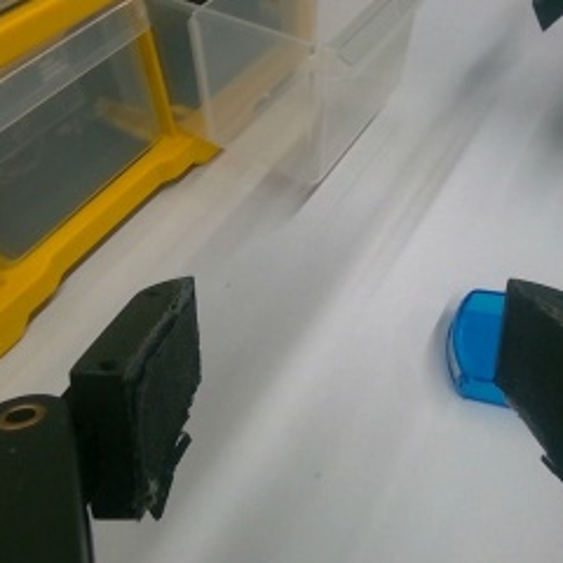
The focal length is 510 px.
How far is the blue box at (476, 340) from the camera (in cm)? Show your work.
Real size ≈ 5.1 cm
Edge pixels: (476, 289), (478, 399)
Apparent size = √((478 − 476)² + (399 − 289)²) = 110 px
Distance = focal length × real size / apparent size = 510 × 5.1 / 110 = 23.6 cm
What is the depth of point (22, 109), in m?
0.200
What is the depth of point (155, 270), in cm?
27.0
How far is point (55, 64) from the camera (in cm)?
20.7
